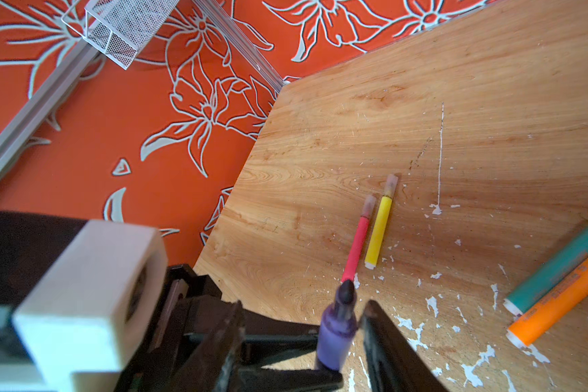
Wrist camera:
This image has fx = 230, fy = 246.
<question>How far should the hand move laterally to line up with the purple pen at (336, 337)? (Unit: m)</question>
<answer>0.015 m to the right</answer>
